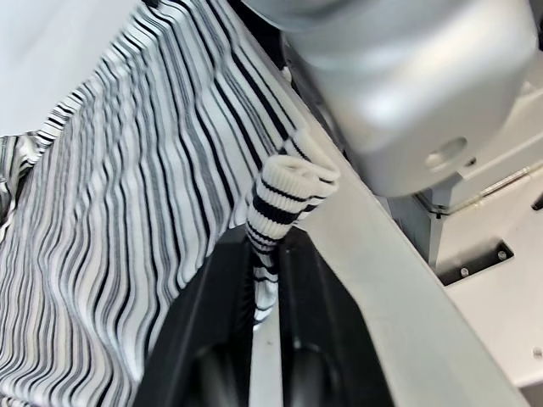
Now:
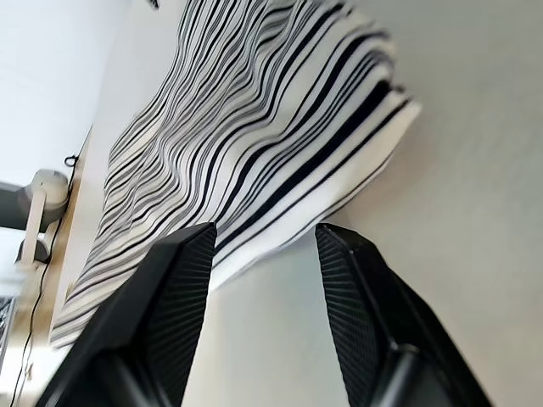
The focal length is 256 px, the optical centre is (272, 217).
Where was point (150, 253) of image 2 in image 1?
on the gripper
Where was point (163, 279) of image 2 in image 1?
on the gripper
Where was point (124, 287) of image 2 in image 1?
on the gripper
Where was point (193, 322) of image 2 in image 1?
on the gripper
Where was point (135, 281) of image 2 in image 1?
on the gripper
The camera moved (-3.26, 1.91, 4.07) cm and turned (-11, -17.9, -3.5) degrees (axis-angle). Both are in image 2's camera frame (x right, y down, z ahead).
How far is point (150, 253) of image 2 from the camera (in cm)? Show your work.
Same point in image 1: it moves with the camera, so can't triangulate
Depth by eye ≈ 6.9 cm
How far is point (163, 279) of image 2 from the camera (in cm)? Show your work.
Same point in image 1: it moves with the camera, so can't triangulate
Depth by eye ≈ 6.0 cm
